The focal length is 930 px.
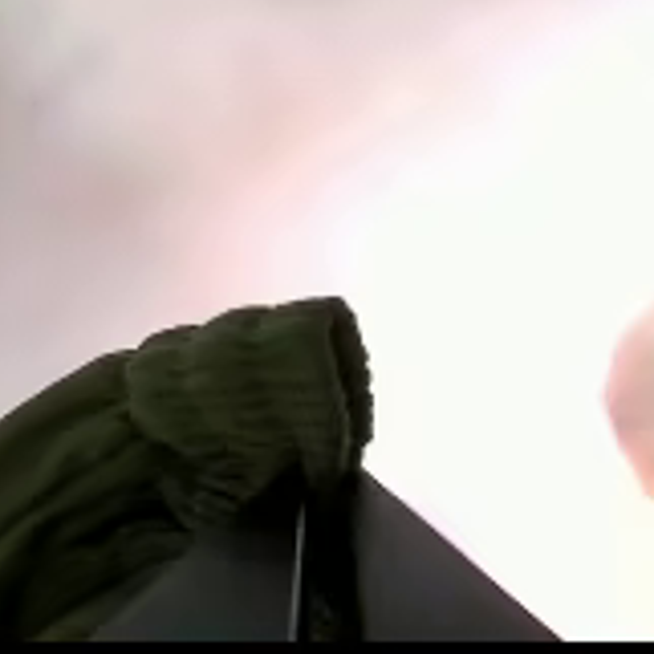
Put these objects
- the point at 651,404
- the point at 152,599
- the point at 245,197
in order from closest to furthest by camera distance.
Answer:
1. the point at 152,599
2. the point at 651,404
3. the point at 245,197

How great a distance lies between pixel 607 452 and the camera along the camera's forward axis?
0.909 ft

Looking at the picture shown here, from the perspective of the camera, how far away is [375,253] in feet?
1.105

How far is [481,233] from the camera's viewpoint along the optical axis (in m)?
0.315

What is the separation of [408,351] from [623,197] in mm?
85

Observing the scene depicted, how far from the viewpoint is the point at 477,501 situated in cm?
29.6

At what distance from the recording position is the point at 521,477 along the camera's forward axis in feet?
0.950

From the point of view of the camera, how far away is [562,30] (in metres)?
0.317

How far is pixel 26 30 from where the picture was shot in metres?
0.489

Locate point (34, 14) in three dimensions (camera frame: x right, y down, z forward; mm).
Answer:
(-153, -163, 487)

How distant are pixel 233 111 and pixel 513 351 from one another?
16.7cm

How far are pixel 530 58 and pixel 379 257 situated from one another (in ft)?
0.276

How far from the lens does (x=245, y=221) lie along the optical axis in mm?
375

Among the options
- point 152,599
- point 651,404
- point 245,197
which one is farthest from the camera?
point 245,197

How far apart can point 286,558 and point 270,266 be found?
0.810ft

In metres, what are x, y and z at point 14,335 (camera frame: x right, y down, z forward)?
(-0.149, 0.004, 0.439)

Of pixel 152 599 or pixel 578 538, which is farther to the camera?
pixel 578 538

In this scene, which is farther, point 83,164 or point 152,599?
point 83,164

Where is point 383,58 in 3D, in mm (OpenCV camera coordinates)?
(21, -101, 356)

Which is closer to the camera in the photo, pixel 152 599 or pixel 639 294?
pixel 152 599

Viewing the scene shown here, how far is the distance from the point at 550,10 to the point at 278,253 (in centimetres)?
13.0

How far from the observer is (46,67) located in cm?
47.2

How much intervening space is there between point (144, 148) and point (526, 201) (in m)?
0.187
